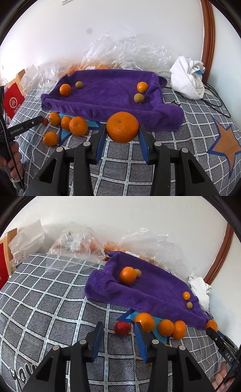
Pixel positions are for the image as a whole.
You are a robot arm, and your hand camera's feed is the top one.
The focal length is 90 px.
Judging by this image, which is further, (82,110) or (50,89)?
(50,89)

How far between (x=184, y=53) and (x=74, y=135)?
603mm

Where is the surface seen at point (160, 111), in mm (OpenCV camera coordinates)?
(71, 16, 162)

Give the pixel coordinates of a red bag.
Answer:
(12,101)

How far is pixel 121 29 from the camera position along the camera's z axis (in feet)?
1.140

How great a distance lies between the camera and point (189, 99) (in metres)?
0.244

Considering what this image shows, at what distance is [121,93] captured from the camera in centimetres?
26.7

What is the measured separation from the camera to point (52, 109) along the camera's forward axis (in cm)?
22.8

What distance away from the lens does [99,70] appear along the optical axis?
0.347m

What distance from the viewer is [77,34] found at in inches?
14.25

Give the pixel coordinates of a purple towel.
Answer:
[105, 96]

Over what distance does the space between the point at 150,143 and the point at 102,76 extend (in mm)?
323

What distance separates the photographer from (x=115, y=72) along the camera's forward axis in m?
0.337

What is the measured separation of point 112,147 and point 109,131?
0.221ft

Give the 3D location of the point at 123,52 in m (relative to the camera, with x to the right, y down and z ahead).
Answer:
(0.003, -0.232, 0.388)

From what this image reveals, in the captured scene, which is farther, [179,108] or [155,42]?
[155,42]

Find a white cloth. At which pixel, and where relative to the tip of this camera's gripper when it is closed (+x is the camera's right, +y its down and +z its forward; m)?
(188, 78), offset (0.194, -0.108, 0.089)

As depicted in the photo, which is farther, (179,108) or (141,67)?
(141,67)

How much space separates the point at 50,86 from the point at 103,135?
16.01 inches

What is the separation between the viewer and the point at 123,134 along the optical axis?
0.322 feet
